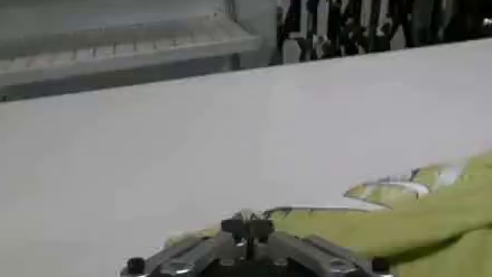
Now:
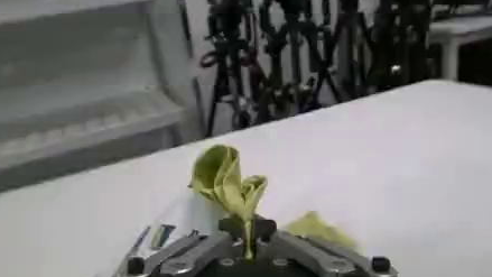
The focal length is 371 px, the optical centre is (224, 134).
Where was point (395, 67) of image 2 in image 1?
[486, 21]
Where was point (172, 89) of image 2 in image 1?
[241, 17]
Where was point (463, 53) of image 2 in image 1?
out of view
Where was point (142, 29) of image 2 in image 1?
out of view
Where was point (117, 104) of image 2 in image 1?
[184, 27]
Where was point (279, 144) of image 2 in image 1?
[383, 75]
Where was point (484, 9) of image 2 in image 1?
out of view
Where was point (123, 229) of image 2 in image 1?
[235, 133]
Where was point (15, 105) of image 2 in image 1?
[84, 16]
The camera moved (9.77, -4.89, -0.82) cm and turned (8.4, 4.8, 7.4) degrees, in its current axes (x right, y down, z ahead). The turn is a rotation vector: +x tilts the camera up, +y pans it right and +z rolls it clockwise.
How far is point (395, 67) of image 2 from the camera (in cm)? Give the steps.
Match in image 1: (486, 21)
Lens distortion: small
Corrected for the turn = (486, 21) rotated by (-8.4, -4.8, -7.4) degrees = (422, 55)
Parallax in x = 422 - 395 = 27 px
Pixels from centre = 422 - 224 = 198 px
Depth = (focal length * move right - pixels from centre * move ahead) / parallax = (371 * 9.77 - 198 * (-0.82)) / 27 = (3624.67 - (-162.36)) / 27 = 3787.03 / 27 = 140.3 cm
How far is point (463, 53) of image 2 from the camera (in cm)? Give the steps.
Match in image 1: out of view, so can't triangulate
Depth: about 166.1 cm
